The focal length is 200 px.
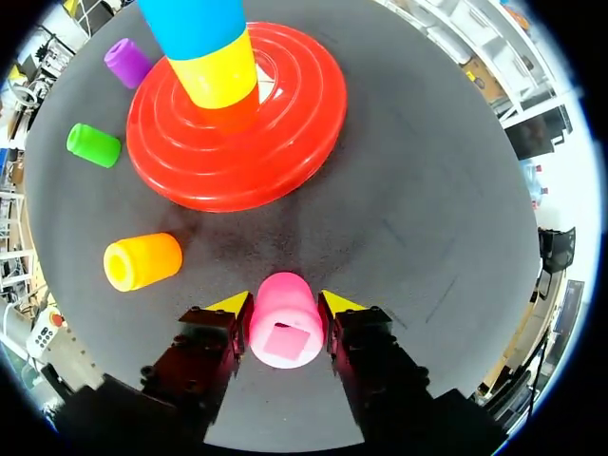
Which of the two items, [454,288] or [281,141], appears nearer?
[281,141]

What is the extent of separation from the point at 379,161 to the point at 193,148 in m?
0.124

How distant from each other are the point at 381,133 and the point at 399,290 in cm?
11.8

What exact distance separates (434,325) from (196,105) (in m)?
0.251

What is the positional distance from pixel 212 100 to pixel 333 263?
12.7 centimetres

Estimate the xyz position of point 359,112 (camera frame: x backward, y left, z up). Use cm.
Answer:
(-13.1, -5.1, 8.3)

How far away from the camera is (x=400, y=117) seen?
0.133 metres

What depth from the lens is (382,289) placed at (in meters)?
0.128

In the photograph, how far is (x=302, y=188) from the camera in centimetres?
12.8

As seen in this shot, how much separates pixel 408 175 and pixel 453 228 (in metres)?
0.066

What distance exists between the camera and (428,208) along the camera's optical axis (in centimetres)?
13.2

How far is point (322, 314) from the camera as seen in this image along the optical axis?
0.087 metres

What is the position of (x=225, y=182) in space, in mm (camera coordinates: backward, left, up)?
(-102, 36, 21)

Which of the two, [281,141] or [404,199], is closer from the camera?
[281,141]

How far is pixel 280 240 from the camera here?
0.126 m

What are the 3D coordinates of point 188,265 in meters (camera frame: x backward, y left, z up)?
(-0.123, 0.072, -0.030)

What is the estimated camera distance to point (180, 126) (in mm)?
101

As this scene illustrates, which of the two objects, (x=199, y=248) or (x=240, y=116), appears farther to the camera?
(x=199, y=248)

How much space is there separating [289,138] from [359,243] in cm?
8.0

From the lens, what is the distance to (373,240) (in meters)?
0.129

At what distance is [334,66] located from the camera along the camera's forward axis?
107 mm
